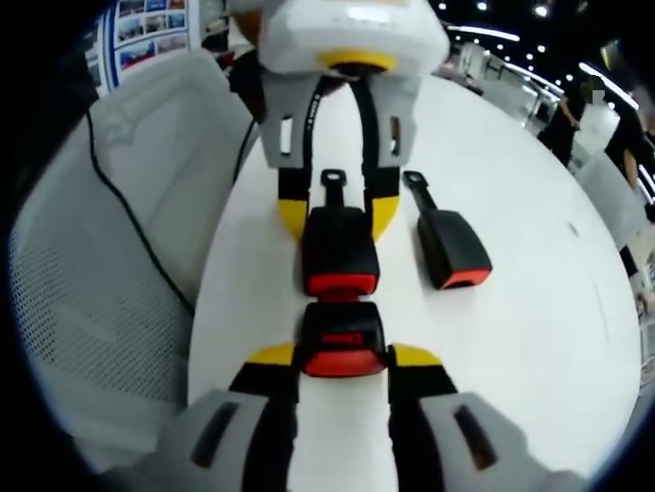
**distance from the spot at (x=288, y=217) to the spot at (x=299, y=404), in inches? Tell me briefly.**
The estimated distance from the spot at (x=299, y=404) to the spot at (x=288, y=217) is 5.1 in.

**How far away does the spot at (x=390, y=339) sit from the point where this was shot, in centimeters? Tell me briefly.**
Relative to the camera, the spot at (x=390, y=339) sits at a depth of 14.2 cm.

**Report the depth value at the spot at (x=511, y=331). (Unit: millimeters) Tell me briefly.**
From where the picture was taken, the spot at (x=511, y=331) is about 141 mm away.

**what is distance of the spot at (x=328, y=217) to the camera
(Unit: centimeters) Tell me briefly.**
The spot at (x=328, y=217) sits 16.5 cm from the camera.

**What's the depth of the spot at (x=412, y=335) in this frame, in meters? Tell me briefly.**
The range from the camera to the spot at (x=412, y=335) is 0.143 m.

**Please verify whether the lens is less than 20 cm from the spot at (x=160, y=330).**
Yes.

